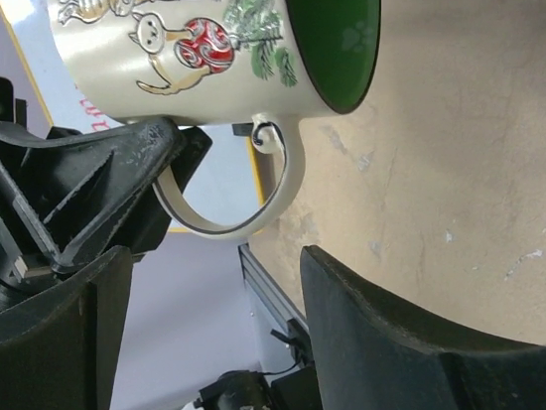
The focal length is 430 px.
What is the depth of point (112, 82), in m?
0.18
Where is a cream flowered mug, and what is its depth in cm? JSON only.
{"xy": [199, 43], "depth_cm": 14.5}
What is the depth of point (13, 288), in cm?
24.3
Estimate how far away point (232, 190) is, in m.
0.52
